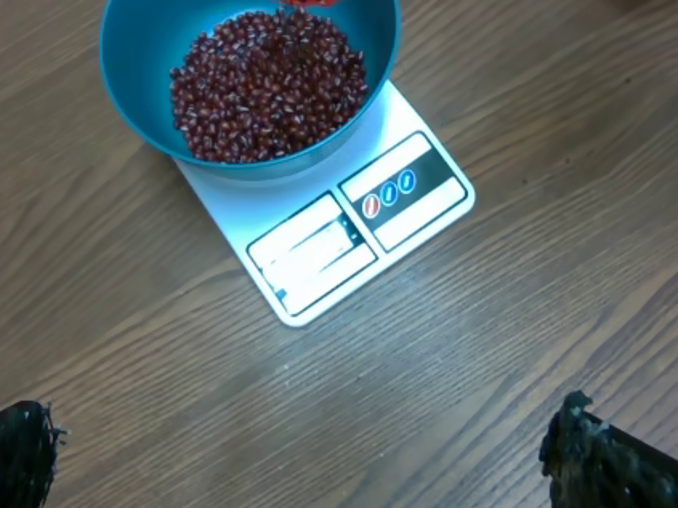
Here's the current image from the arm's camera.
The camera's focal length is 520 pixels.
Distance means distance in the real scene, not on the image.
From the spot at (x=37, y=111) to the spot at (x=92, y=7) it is 10cm.
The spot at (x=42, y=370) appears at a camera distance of 34cm.
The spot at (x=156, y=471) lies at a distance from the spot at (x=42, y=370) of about 11cm.
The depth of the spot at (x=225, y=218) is 34cm.
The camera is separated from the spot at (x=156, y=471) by 33cm.
